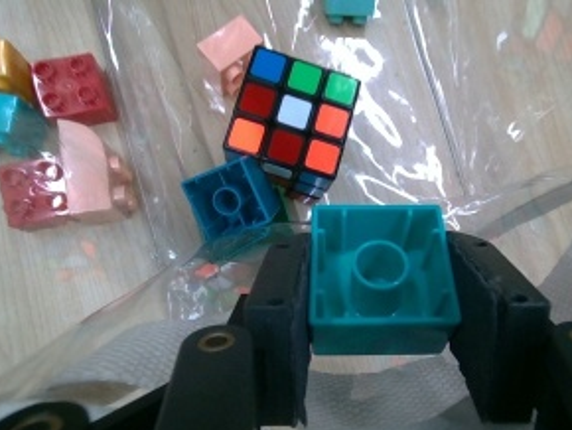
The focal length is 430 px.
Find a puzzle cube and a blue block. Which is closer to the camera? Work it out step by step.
Puzzle cube: at (294, 103), depth ≈ 20.8 cm
Blue block: at (381, 306), depth ≈ 9.0 cm
Comparison: 9.0 < 20.8
Closer: blue block
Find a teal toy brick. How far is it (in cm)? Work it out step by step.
Location: (231, 194)
Endpoints: (219, 166), (246, 229)
Span in the image = √((246 - 219)² + (229 - 166)²) = 69 px
Real span ≈ 3.2 cm
Distance = focal length × real span / span in the image = 430 × 3.2 / 69 = 19.9 cm
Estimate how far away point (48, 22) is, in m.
0.243
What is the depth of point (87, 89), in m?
0.224
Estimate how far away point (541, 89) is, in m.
0.309
